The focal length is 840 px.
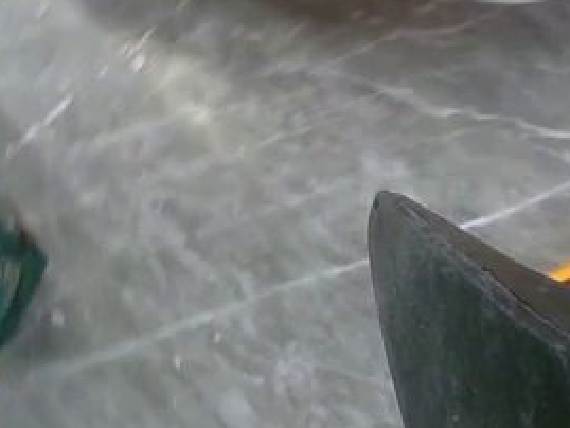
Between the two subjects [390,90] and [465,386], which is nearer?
[465,386]

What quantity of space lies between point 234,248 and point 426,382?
1.040ft

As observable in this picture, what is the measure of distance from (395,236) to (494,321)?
40mm

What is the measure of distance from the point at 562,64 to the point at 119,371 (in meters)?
0.281

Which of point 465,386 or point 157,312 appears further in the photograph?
point 157,312

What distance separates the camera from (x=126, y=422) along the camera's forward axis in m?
0.428

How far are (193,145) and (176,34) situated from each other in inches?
2.44

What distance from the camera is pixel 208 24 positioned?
1.467ft

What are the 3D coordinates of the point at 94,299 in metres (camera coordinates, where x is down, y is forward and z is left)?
(0.044, 0.432, 0.099)

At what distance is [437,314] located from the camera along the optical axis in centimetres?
11.9

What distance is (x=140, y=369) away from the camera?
430 millimetres

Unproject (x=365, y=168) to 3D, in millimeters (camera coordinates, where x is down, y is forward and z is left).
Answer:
(-25, 446, -41)

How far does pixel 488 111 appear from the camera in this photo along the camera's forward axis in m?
0.453

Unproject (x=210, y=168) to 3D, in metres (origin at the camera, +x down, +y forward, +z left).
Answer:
(-0.024, 0.441, 0.040)

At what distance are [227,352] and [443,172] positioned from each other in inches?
5.69

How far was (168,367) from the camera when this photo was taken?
43.2cm

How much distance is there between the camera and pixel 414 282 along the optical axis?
128 mm

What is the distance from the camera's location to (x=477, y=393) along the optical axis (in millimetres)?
106

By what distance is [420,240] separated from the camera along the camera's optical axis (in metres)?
0.125

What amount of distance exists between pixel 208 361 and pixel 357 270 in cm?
8.8
